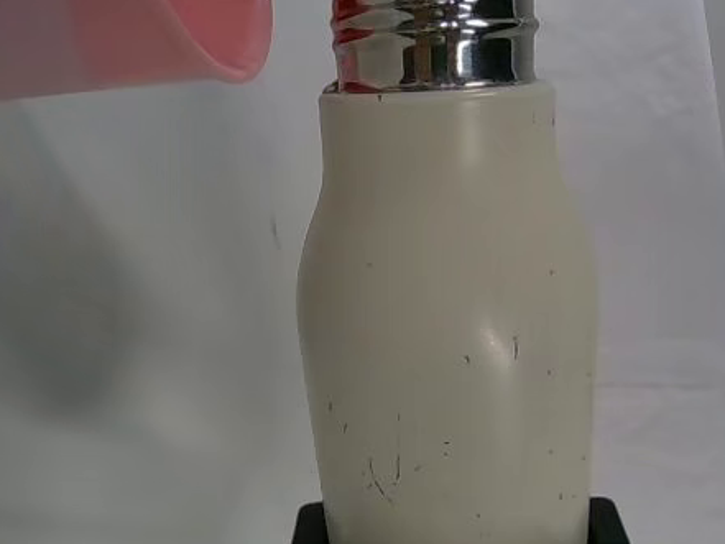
Pixel 541,497 lies at roughly 13.1cm from the camera.
The range from the camera to pixel 110,5 is 12.4cm.
Measured from the camera, pixel 408,234 is 11.5cm away.
